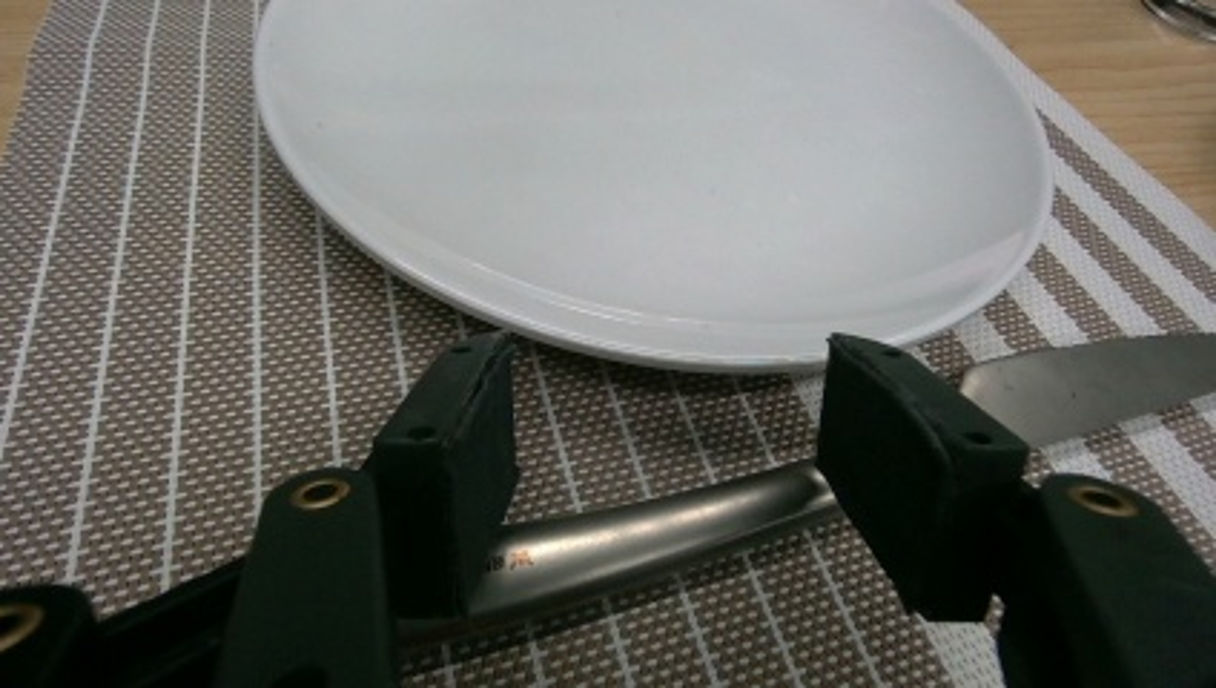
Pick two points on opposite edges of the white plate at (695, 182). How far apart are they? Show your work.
Real size ≈ 17.0 cm
Opposite edges: (302, 186), (1051, 186)
Apparent size = 1051 - 302 = 749 px
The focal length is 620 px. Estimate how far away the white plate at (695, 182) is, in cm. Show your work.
Distance = focal length × real size / apparent size = 620 × 17.0 / 749 = 14.1 cm
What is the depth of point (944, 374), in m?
0.136
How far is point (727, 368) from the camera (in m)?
0.109
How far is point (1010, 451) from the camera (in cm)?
6.4
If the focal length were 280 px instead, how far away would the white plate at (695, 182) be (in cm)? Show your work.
Distance = focal length × real size / apparent size = 280 × 17.0 / 749 = 6.4 cm
